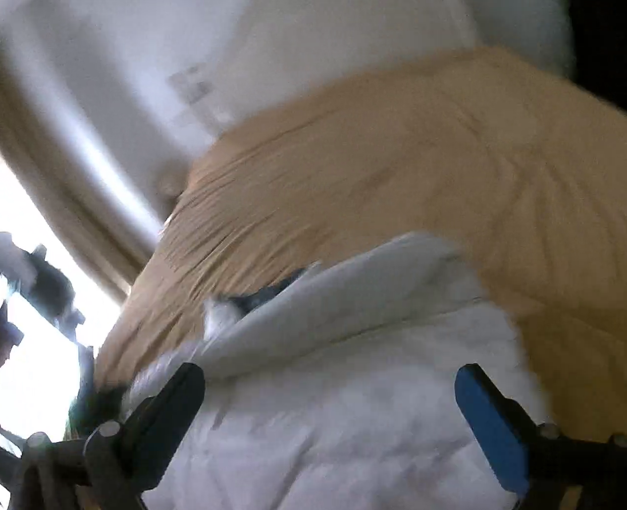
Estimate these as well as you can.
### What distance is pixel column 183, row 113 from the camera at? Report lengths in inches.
50.8 inches

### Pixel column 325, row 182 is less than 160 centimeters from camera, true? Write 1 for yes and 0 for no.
1

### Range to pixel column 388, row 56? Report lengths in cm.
108.8 centimeters

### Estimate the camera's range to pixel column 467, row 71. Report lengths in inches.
32.3 inches

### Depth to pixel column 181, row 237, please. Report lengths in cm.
87.9 centimeters

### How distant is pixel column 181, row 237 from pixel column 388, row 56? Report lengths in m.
1.103 meters

